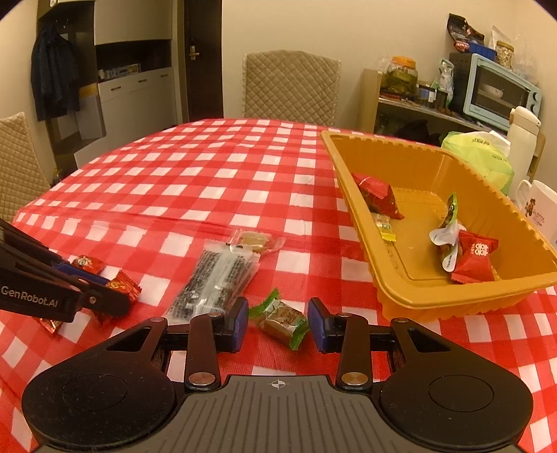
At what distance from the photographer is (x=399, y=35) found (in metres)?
0.88

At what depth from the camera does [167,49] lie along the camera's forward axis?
222.7cm

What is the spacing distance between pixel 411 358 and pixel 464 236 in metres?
0.23

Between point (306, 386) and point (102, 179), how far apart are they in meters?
0.45

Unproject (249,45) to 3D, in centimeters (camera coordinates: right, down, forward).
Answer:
(-14.9, -100.9, 106.2)

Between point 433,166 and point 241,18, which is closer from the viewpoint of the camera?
point 433,166

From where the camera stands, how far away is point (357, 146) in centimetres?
31.9

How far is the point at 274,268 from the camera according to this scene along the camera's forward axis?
218 mm

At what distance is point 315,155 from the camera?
0.41 metres

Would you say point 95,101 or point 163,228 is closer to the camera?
point 163,228

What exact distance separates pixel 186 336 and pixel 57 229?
30.9 centimetres

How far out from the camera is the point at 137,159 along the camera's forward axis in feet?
1.36

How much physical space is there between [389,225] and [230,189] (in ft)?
0.64

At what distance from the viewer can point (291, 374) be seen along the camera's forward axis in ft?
0.49

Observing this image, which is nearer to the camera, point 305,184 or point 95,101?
point 305,184

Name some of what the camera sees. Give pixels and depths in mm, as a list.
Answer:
- green-wrapped sweet (281,319): 166 mm

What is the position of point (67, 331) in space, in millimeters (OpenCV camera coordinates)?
(-174, 75, 152)

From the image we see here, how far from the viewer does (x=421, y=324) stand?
17.3 cm
